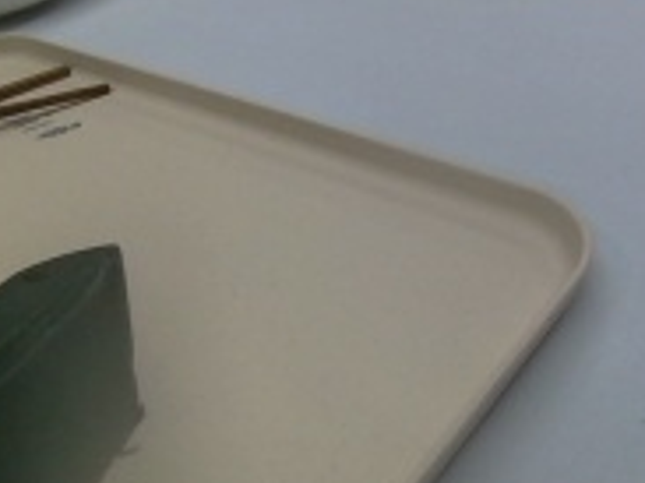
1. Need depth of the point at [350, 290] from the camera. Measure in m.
0.243m
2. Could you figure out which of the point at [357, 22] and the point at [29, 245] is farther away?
the point at [357, 22]
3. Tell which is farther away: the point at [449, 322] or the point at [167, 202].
the point at [167, 202]
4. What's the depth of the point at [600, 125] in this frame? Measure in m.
0.308m
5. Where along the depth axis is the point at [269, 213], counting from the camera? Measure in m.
0.284m
